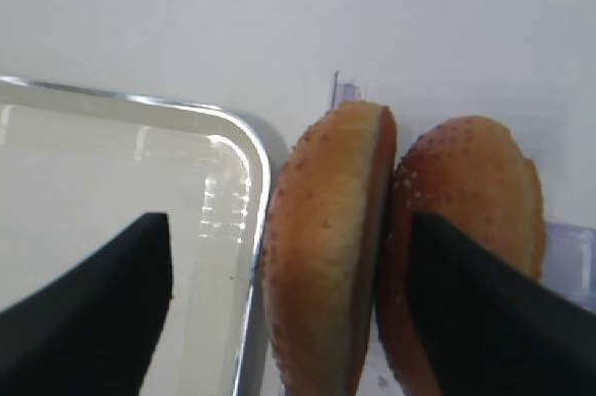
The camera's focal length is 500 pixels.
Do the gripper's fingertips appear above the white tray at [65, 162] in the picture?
no
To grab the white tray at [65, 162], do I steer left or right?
left
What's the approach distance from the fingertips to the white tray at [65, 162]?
about 10.8cm
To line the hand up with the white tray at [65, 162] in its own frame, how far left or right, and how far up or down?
left: 10.3cm, down: 2.6cm
